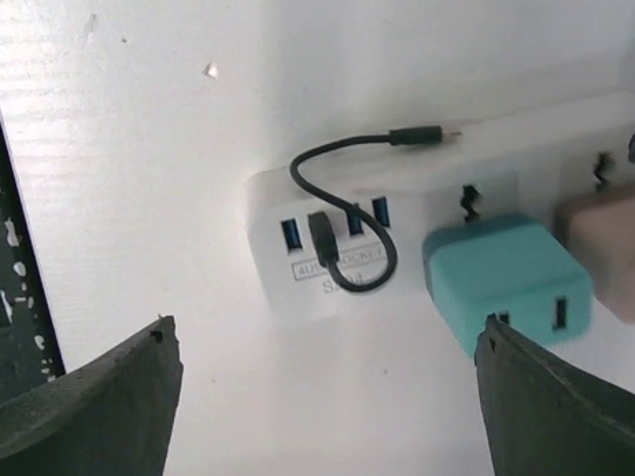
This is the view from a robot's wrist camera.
Operator: From the camera's view, which way should the gripper move to reach the white power strip: left or right?
Robot: right
Operator: Dragging the white power strip to the right in the image: away from the centre or toward the centre?
Robot: away from the centre
Operator: Which side of the image is free of the teal adapter, left or right?
Robot: left
